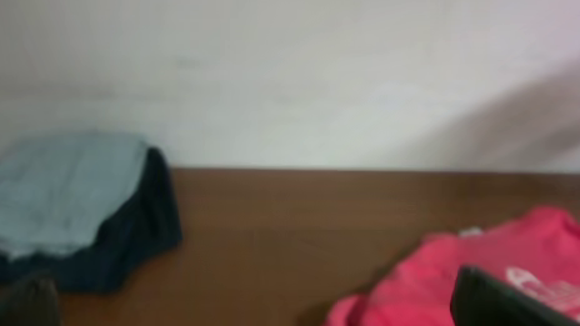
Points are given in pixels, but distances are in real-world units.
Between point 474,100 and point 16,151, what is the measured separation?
2.158ft

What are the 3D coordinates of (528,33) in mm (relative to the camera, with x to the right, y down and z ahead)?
(348, -191, 612)

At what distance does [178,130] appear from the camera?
0.61 m

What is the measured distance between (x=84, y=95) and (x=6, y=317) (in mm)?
566

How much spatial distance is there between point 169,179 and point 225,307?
0.22 meters

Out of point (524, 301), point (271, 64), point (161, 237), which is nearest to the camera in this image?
point (524, 301)

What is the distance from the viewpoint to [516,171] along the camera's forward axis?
73.7cm

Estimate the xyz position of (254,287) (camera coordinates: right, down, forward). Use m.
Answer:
(-0.040, 0.137, 0.449)

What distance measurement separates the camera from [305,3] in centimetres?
54.4

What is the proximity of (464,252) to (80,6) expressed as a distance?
1.909 ft

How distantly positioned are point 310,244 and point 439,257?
0.504 feet

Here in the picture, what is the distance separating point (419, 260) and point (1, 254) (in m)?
0.46

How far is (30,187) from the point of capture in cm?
42.9

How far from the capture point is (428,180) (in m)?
0.68

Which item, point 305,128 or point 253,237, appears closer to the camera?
point 253,237

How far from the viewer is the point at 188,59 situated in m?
0.56

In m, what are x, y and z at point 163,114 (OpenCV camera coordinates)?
(-0.192, -0.074, 0.598)

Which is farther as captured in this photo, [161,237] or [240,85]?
[240,85]

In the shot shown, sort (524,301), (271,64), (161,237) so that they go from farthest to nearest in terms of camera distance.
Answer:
1. (271,64)
2. (161,237)
3. (524,301)

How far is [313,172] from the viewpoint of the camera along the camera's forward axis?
2.204 feet

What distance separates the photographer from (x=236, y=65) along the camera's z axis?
575 mm

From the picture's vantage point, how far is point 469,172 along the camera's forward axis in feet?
2.35

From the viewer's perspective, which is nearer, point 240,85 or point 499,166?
point 240,85
